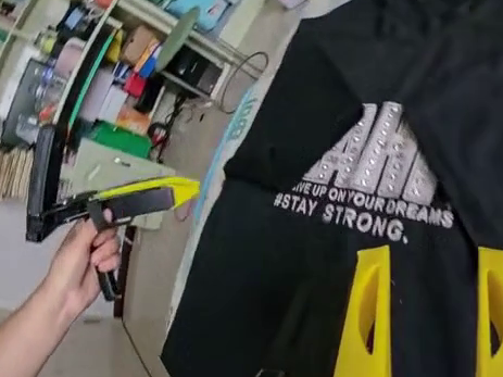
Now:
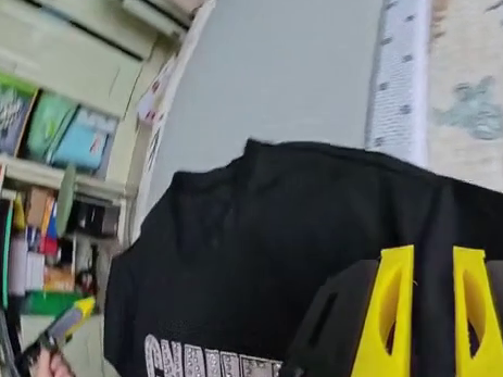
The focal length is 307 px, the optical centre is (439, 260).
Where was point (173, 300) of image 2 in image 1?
[350, 64]
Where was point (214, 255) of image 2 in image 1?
[431, 30]
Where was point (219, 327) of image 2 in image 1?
[416, 82]
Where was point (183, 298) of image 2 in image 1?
[368, 61]
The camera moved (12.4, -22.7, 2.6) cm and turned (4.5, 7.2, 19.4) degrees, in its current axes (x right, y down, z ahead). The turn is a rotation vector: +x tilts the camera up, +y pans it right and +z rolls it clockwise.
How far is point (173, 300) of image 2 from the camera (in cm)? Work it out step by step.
In image 1: (350, 64)
Lens distortion: too large to triangulate
Estimated depth: about 32.5 cm
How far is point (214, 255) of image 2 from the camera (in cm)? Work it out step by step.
In image 1: (431, 30)
Lens distortion: too large to triangulate
Estimated depth: about 30.5 cm
